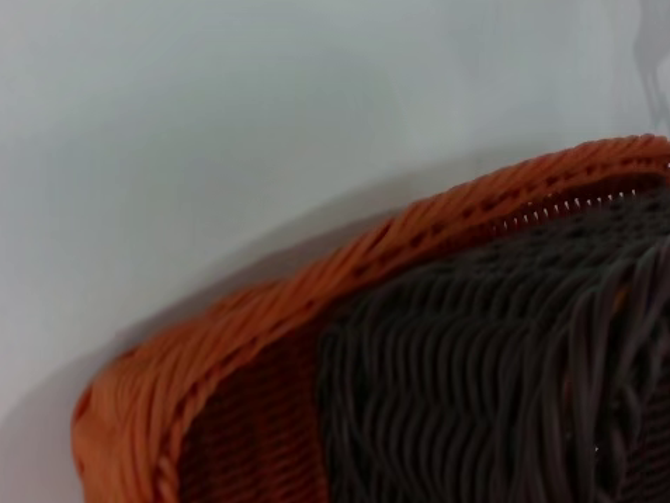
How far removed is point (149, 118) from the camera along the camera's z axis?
28.8 centimetres

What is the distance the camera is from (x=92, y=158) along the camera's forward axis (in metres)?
0.276

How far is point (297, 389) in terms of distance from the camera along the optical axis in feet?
1.080

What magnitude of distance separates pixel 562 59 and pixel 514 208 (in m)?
0.187

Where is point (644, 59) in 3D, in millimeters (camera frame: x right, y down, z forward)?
(184, -115, 516)

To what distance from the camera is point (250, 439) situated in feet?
1.041

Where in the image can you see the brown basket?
[520,364]

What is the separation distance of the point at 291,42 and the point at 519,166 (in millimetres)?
99

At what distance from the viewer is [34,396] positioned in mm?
272

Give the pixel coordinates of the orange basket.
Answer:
(267, 337)

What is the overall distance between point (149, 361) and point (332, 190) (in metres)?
0.151

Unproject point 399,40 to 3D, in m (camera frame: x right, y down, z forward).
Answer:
(0.028, -0.092, 0.369)

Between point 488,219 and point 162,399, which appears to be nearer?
point 162,399

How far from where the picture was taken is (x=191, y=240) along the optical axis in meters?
0.307

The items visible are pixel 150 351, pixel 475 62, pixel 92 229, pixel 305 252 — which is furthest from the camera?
pixel 475 62

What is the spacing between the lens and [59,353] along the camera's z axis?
276 mm

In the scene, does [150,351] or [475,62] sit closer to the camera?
[150,351]

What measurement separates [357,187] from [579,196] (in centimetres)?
8.9

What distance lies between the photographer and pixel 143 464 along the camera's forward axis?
0.194 metres
